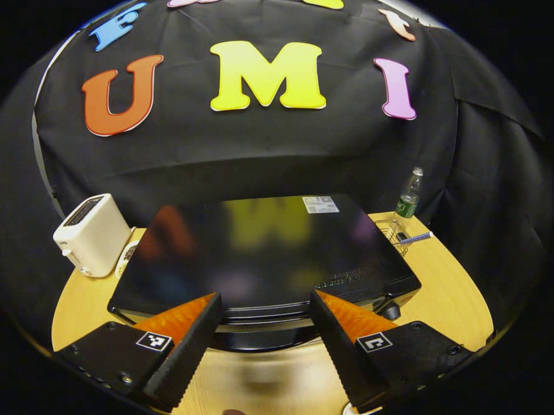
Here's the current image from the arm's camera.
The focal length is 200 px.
**Is the spot at pixel (143,210) located more distant from the camera compared to the spot at pixel (353,220)? Yes or no?**
yes

**Estimate how far from the lens the spot at pixel (368,196) is.**
66.4 centimeters

**Depth to the spot at pixel (144,253), please.**
18.1 centimeters

**How far into the scene is the spot at pixel (304,322), counting from the camera?**
13.5 centimeters

**Say the depth of the spot at pixel (403,135).**
55.0 centimeters

**Estimate how far from the lens the spot at pixel (225,319) is.**
12.3 centimeters

**distance the spot at pixel (368,196) and the spot at pixel (403,135)**
29.8 centimeters

